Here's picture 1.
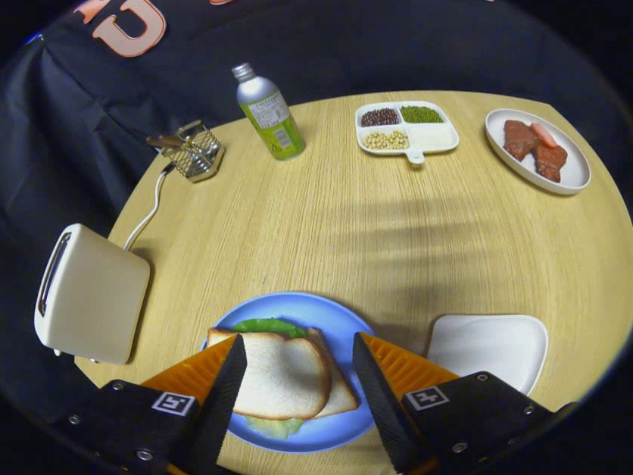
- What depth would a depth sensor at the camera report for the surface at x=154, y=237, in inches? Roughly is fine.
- approx. 16in
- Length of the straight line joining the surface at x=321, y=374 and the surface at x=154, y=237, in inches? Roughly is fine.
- approx. 17in
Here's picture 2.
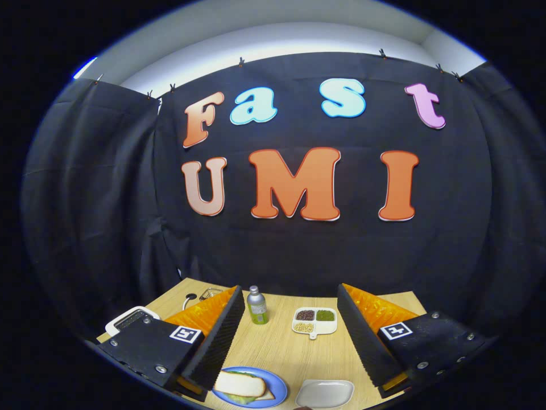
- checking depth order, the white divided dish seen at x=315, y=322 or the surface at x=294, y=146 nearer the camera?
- the white divided dish seen at x=315, y=322
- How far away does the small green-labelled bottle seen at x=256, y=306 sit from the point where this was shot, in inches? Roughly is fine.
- approx. 20in
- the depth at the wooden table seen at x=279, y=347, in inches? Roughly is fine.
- approx. 16in
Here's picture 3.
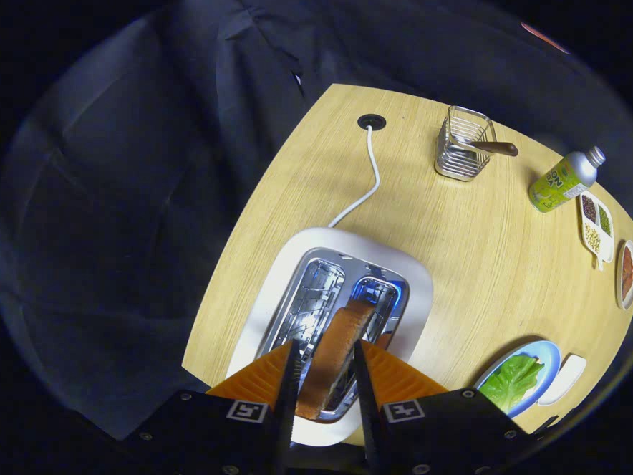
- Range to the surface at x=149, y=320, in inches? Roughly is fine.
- approx. 20in
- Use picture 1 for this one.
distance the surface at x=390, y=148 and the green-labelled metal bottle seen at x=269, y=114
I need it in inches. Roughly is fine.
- approx. 7in
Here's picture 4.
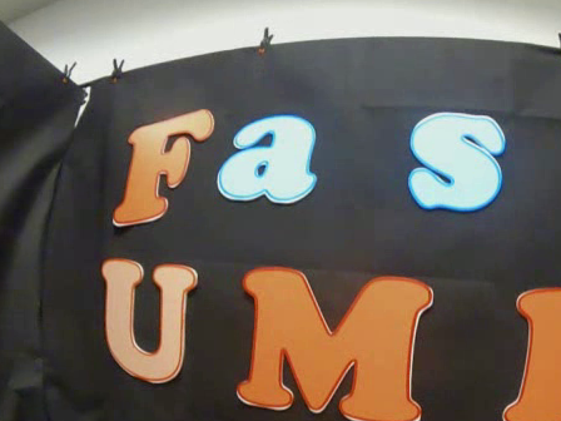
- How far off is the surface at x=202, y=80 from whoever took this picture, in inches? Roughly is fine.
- approx. 47in
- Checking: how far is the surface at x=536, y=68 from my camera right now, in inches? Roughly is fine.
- approx. 34in
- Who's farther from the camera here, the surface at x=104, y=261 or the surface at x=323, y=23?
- the surface at x=323, y=23
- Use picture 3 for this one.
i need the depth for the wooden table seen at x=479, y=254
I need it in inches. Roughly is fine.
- approx. 12in
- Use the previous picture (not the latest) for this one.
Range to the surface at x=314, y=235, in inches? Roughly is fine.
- approx. 7in
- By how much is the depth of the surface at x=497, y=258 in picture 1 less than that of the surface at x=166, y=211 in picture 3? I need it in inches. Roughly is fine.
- 13in
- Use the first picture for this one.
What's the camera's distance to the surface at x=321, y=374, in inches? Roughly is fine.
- approx. 7in
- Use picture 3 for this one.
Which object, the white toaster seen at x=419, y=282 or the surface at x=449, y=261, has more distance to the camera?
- the surface at x=449, y=261
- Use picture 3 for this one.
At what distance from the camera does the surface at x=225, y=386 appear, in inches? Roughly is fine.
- approx. 3in
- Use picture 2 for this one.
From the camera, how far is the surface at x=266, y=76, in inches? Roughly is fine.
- approx. 29in
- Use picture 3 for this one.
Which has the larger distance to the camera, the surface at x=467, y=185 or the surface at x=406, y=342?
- the surface at x=467, y=185
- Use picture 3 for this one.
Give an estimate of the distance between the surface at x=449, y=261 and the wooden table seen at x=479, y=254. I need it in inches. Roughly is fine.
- approx. 2in
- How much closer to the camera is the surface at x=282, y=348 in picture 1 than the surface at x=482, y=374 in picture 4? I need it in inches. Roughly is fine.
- 15in
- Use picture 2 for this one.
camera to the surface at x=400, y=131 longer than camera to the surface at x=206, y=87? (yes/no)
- no
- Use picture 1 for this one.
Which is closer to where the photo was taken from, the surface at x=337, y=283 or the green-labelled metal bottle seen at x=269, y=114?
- the surface at x=337, y=283
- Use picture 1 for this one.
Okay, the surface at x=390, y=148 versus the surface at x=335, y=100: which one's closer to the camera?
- the surface at x=390, y=148
